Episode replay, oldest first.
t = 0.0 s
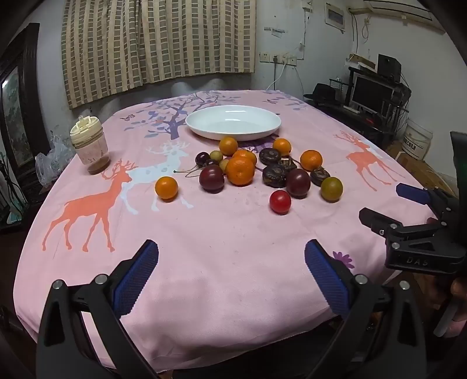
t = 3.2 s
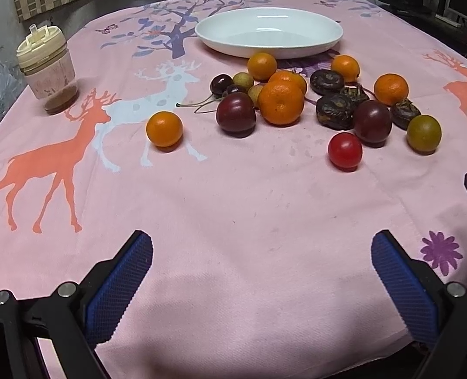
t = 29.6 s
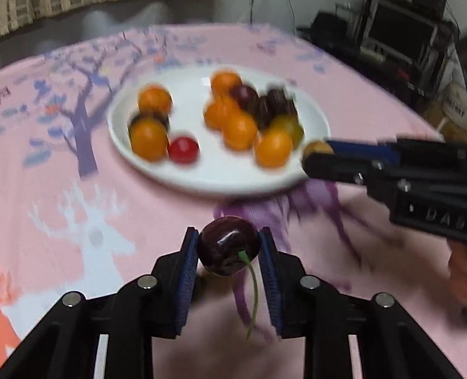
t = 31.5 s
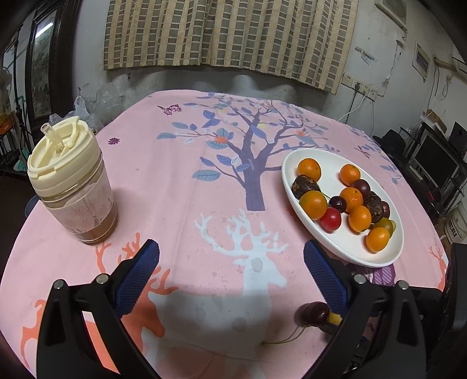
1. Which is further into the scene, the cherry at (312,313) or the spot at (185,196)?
The spot at (185,196)
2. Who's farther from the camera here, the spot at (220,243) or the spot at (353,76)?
The spot at (353,76)
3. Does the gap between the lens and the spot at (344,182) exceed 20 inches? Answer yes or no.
No
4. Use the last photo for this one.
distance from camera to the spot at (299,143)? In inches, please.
15.7 inches
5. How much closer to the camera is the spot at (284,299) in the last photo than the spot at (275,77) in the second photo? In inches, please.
4.7 inches
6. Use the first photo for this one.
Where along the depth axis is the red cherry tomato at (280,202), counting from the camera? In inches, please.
9.1 inches
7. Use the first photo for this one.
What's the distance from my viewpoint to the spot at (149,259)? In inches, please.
3.7 inches
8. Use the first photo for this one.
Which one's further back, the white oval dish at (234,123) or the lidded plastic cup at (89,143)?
The white oval dish
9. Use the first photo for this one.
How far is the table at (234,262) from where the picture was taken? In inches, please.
7.0 inches
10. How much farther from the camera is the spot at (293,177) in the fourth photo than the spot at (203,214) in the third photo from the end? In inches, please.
2.9 inches
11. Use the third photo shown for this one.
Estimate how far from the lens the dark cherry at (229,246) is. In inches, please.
4.3 inches
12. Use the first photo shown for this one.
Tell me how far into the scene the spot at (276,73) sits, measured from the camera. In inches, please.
47.5 inches
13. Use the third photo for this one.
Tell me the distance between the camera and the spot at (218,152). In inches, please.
10.3 inches
